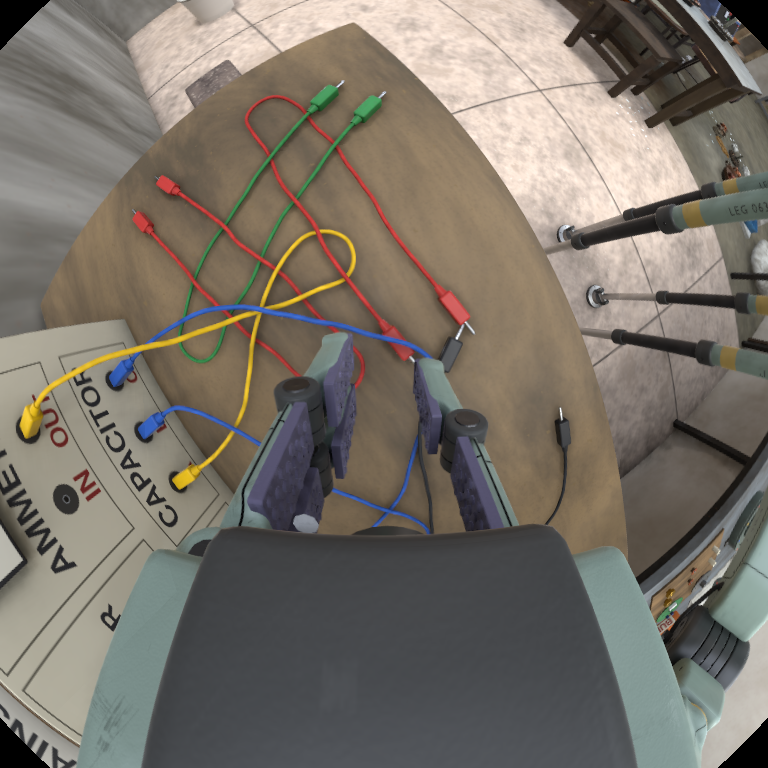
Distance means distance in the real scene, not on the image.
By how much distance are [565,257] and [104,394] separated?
1.36 m

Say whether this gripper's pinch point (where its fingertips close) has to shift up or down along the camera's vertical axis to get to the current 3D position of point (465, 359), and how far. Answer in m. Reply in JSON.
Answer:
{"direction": "up", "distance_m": 0.025}

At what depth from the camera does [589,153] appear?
0.87m

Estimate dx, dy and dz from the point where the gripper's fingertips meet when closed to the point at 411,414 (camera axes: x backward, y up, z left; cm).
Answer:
(-13.2, -2.2, -2.4)

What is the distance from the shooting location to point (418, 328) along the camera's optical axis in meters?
0.25

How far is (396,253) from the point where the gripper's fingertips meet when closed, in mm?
149

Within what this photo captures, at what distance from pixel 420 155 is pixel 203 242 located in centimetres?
20.8

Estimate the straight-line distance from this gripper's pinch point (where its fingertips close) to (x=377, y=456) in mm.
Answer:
154

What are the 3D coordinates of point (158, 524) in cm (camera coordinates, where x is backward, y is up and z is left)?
(-17.9, -11.1, 17.9)

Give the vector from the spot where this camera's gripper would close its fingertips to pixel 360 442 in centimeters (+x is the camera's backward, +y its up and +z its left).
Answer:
(-13.8, -4.8, 2.1)

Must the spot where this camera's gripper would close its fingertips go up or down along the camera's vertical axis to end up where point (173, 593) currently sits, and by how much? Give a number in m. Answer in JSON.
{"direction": "down", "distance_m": 0.026}

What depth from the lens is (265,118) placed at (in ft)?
0.65

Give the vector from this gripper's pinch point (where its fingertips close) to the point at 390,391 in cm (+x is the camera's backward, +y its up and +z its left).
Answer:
(-12.7, -0.2, -0.5)

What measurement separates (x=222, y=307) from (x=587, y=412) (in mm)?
340

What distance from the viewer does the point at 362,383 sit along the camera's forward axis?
0.846 ft

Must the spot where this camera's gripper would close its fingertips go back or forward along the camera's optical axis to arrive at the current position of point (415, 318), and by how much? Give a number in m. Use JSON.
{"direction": "forward", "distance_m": 0.112}

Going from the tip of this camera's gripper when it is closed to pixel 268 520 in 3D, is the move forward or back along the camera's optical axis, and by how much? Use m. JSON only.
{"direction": "back", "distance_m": 0.077}

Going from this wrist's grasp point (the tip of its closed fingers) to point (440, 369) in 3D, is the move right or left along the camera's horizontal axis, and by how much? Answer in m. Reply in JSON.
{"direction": "right", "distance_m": 0.025}

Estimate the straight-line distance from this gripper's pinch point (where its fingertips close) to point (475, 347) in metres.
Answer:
0.14

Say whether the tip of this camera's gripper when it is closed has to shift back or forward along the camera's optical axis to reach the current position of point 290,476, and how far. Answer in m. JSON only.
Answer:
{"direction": "back", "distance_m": 0.062}
